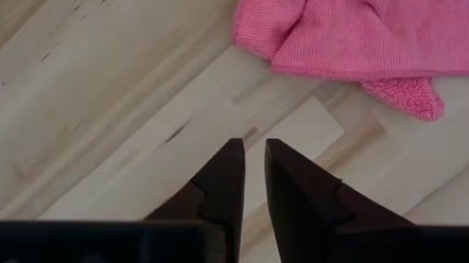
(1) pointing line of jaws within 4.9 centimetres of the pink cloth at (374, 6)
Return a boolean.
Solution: False
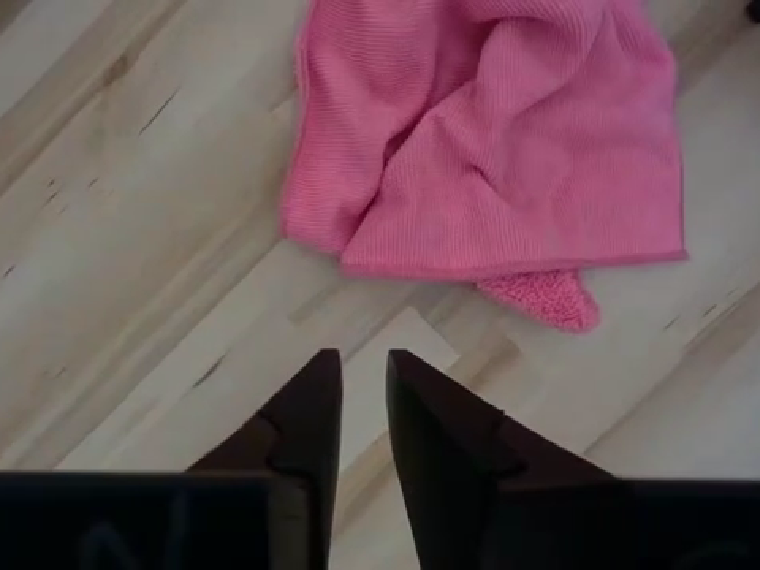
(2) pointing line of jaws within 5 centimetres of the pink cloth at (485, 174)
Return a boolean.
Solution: False
